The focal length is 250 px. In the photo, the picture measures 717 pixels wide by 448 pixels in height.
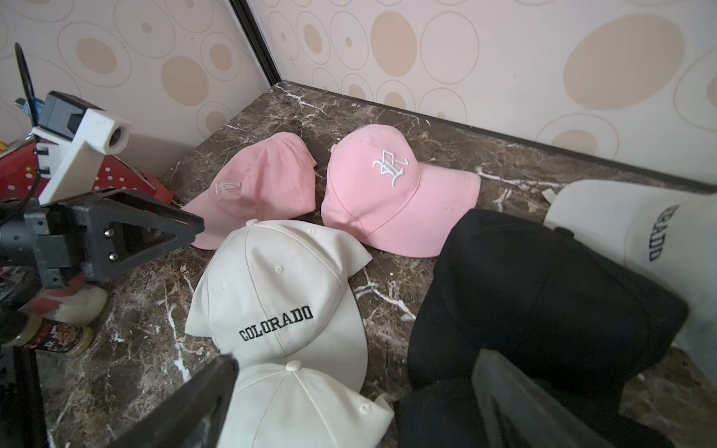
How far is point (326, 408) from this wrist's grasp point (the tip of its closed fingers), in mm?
129

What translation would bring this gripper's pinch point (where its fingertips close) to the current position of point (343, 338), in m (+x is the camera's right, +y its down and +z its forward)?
(-0.017, 0.077, 0.201)

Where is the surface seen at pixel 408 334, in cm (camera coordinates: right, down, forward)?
(6.0, 12.1, 29.1)

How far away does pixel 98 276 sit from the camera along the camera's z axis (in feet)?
0.732

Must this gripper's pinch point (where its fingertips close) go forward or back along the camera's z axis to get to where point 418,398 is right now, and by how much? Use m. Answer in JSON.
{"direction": "forward", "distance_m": 0.102}

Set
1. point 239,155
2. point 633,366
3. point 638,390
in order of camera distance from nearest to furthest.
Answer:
1. point 633,366
2. point 638,390
3. point 239,155

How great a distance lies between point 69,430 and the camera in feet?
1.054

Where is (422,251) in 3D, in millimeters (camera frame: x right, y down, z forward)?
(86, 35, 331)

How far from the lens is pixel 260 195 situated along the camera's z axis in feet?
1.303

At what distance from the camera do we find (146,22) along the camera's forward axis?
0.541 meters

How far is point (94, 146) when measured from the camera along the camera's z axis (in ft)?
0.709

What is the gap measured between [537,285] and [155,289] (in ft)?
1.731

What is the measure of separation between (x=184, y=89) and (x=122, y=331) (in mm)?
539

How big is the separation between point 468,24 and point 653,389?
0.459 metres

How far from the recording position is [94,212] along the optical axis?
210 millimetres

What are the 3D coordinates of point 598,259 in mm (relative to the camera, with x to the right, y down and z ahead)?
(207, 30, 215)

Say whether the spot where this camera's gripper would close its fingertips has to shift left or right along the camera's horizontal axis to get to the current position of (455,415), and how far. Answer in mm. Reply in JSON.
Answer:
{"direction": "right", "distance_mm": 69}

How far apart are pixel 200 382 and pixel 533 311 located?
0.758ft

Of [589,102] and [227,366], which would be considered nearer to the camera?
[227,366]

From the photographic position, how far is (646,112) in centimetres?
32.3

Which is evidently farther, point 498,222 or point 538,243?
point 498,222

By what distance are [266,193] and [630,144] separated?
53.5 centimetres

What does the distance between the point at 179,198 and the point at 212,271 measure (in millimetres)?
362

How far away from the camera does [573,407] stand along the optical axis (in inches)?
6.46

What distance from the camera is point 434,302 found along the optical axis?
0.958 ft

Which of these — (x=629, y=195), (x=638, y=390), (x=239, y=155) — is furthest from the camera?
(x=239, y=155)
